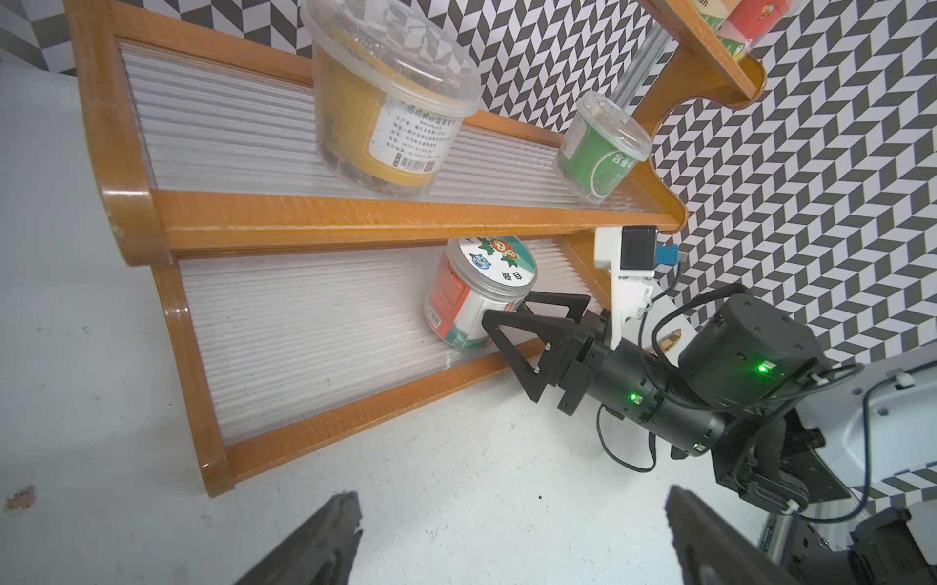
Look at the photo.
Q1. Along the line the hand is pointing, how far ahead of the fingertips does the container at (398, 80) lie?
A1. About 10.2 centimetres.

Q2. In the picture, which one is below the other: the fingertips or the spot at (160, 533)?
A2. The spot at (160, 533) appears below the fingertips in the picture.

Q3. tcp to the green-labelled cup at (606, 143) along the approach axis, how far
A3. Roughly 24.7 centimetres ahead of the tips.

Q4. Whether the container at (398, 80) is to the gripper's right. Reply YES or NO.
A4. NO

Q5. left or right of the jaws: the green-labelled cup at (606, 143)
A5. right

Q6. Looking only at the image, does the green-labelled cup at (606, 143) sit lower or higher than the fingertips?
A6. In the image, the green-labelled cup at (606, 143) appears higher than the fingertips.

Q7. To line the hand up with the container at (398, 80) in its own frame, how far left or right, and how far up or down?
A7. It's 4.0 centimetres to the left and 10.7 centimetres up.

